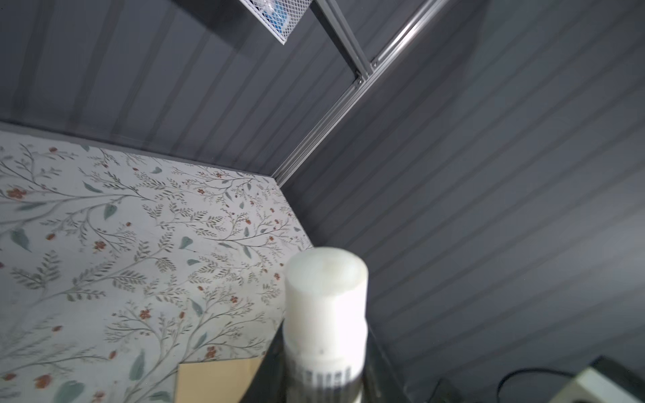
Input: Point (427, 359) vs point (102, 352): how much deeper into the scene is the first? Answer in millimeters. No need to be exact. Tell me briefly.
Output: About 336 millimetres further away.
Input: Point (417, 29) vs point (105, 216): how much deeper into the scene is the first? Answer in millimeters. No need to be exact. Tell me briefly.
Output: About 277 millimetres further away.
Input: Point (524, 273) vs point (66, 68): how much deeper into the scene is the first? Answer in millimeters. No need to be exact. Tell me briefly.
Output: About 166 millimetres further away.
Input: Tell me the distance between point (102, 352) and point (548, 19). Answer in millimeters. No need to be exact. Tell me briefly.
Output: Best guess: 962 millimetres.
Input: In this picture, how far from the camera is point (548, 19)? Answer in millimeters. No need to be exact. Tell me briefly.
Output: 502 millimetres.
